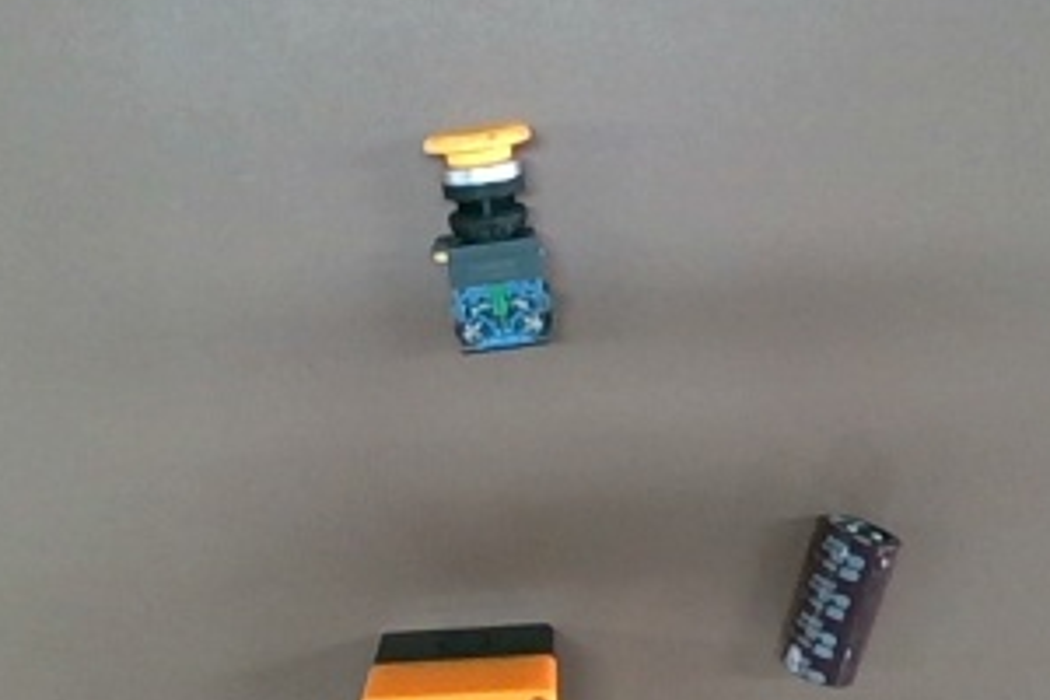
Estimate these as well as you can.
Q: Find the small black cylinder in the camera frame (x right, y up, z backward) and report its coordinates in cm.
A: (11.1, -7.6, -51.9)
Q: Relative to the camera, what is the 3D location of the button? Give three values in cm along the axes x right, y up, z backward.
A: (-2.2, 5.8, -48.9)
